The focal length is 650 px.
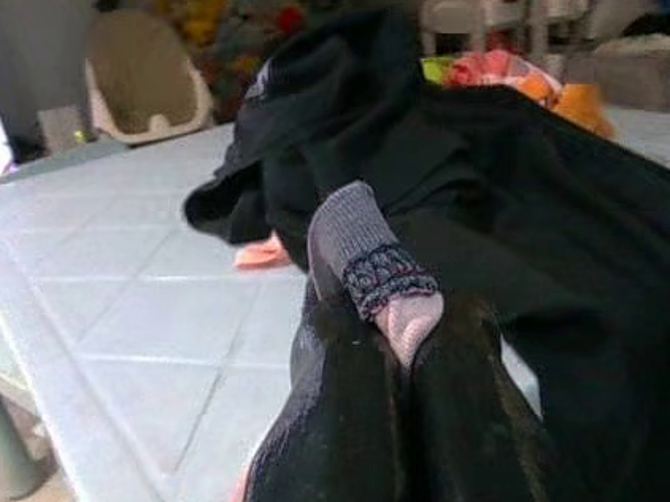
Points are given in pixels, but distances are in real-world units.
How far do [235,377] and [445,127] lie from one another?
0.786 feet

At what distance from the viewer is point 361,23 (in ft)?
1.80

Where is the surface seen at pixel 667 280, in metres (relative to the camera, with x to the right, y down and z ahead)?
(0.187, 0.017, 0.356)

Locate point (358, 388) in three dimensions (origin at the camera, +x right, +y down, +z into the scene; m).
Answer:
(0.002, 0.014, 0.066)

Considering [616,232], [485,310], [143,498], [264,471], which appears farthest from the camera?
[616,232]

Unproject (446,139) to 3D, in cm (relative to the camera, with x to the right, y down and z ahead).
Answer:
(7.6, -7.6, 44.3)

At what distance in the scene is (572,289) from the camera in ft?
1.10

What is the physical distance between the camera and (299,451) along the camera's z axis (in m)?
0.06

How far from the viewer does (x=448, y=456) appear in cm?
6.0

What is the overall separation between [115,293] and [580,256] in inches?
12.87

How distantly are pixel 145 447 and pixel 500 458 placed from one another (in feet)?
0.93

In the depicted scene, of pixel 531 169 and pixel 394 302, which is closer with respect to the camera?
pixel 394 302

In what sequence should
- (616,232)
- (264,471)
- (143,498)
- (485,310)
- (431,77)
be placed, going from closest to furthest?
(264,471) → (485,310) → (143,498) → (616,232) → (431,77)

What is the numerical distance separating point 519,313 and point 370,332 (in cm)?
26.6

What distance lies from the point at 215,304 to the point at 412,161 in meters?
0.17

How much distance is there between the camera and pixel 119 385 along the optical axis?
1.193 ft

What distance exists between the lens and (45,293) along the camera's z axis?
0.49m

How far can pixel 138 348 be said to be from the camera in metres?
0.40

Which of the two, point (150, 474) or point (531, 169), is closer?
point (150, 474)

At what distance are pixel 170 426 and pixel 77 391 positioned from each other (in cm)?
7.2

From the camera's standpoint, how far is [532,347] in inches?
12.90

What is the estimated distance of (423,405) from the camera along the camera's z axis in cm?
6.7

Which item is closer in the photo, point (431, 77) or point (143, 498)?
point (143, 498)
